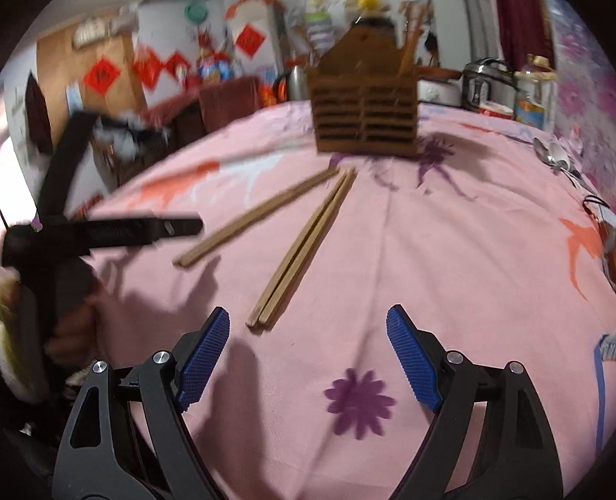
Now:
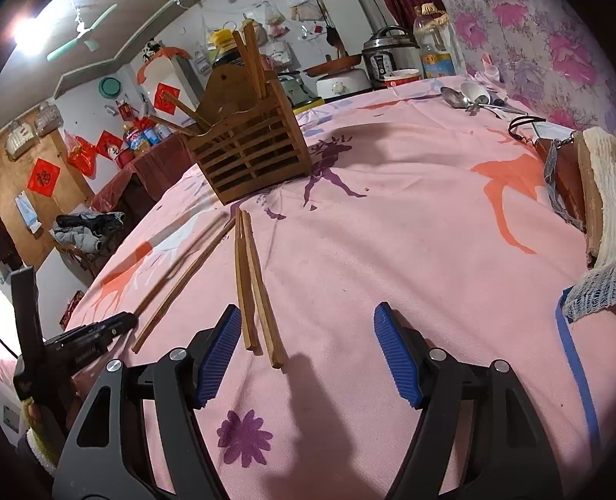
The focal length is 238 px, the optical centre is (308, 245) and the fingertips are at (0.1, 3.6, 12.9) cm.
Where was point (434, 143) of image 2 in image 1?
[527, 183]
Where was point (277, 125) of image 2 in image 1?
[403, 104]
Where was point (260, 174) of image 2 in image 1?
[370, 140]
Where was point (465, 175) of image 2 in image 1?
[554, 221]
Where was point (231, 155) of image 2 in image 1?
[347, 110]
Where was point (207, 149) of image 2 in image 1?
[326, 94]
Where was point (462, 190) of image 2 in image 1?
[551, 233]
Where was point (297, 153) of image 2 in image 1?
[413, 137]
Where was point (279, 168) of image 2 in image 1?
[388, 142]
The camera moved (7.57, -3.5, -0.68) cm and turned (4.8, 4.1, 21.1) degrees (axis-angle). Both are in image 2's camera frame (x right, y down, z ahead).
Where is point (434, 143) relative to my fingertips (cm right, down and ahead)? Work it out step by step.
Match in image 1: (527, 183)
Lens distortion: too large to triangulate
Estimated depth: about 23.8 cm
Right of the camera: about 15.3 cm
Down from the camera: about -12.4 cm
From the fingertips = (right, down, depth) - fingertips = (15.3, -12.4, 23.8) - (0.1, 3.6, 12.9) = (15.2, -16.0, 10.9) cm
Would closing now pinch that exact spot? no
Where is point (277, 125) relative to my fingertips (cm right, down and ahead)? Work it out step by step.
Match in image 1: (403, 104)
Lens distortion: too large to triangulate
Estimated depth: about 26.6 cm
Right of the camera: about -3.9 cm
Down from the camera: about -14.9 cm
From the fingertips = (right, down, depth) - fingertips = (-3.9, -14.9, 26.6) - (0.1, 3.6, 12.9) = (-4.0, -18.5, 13.7) cm
Would closing now pinch that exact spot? no
